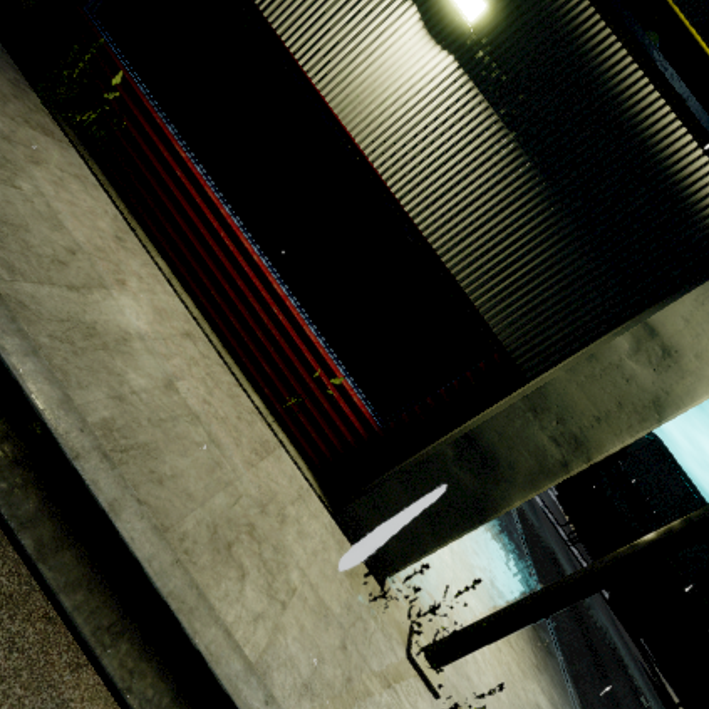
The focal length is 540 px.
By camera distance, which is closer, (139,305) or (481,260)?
(139,305)

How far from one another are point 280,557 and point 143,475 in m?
1.46

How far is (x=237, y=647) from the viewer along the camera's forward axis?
3.16 metres

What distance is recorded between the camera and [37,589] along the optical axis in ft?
8.46

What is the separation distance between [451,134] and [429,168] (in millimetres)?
375

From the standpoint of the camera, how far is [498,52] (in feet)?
18.7

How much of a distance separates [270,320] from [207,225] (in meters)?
1.36

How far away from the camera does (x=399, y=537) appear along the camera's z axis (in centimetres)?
594

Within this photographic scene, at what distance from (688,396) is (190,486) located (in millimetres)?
4652

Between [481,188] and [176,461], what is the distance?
13.4 ft

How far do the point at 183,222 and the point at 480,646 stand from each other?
5.64m

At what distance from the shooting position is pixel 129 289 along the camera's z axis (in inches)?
196

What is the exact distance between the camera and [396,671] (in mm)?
4781

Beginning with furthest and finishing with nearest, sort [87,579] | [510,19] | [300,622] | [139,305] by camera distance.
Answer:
[510,19]
[139,305]
[300,622]
[87,579]

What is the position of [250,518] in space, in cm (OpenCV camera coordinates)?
(-87, 137, 427)

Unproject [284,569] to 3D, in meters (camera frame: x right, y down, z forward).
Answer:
(-0.59, 1.77, 4.23)

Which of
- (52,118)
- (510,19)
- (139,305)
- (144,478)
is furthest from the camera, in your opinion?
(52,118)

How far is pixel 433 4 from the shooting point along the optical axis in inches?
228

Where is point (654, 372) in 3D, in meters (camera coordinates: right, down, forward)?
(2.82, 0.20, 5.42)

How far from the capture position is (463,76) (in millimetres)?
5771

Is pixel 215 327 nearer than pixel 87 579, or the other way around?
pixel 87 579

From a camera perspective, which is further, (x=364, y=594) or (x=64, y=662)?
(x=364, y=594)

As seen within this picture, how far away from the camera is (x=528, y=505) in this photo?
97.3 feet
